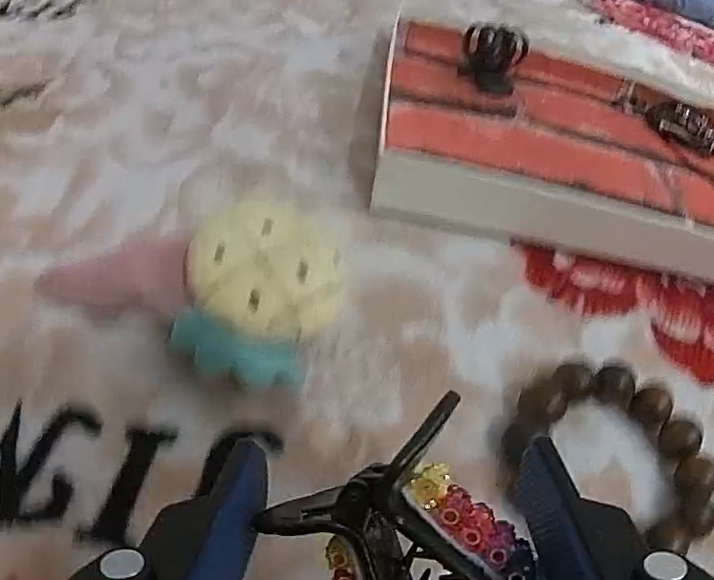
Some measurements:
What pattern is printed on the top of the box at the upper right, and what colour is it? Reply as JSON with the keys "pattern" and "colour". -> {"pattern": "brick", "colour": "orange-red"}
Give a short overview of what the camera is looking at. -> Several small accessories lie on a pale, mottled patterned fabric, including a pastel hair clip, a ring of brown beads and a box with dark clips on top. At the bottom, the gripper's two jaws are around a black clip decorated with colourful beads.
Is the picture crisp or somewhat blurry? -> Somewhat blurry
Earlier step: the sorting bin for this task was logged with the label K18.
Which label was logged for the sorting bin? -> K18
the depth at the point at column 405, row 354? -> about 237 millimetres
